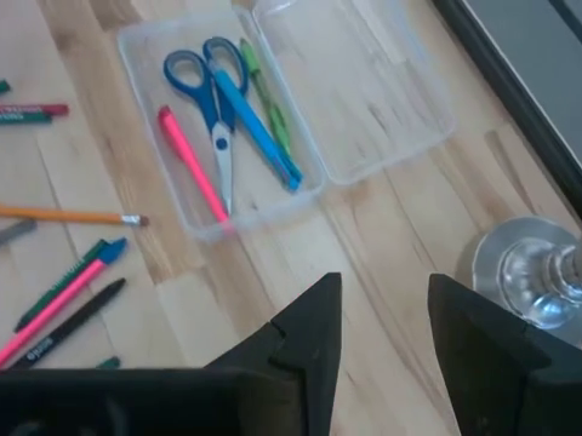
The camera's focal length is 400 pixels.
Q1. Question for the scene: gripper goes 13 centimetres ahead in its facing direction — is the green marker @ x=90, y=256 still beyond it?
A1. Yep

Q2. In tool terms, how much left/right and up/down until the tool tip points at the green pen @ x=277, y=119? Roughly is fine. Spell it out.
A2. Left: eight centimetres, then up: one centimetre

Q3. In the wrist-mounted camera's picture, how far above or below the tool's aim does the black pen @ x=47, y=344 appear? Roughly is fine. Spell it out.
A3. Down: thirteen centimetres

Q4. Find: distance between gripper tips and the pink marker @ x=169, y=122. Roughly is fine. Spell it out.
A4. Thirty-two centimetres

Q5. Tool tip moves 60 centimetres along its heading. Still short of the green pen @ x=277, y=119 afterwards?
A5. Nope

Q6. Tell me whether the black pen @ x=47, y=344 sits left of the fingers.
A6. Yep

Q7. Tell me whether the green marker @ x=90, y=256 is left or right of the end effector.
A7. Left

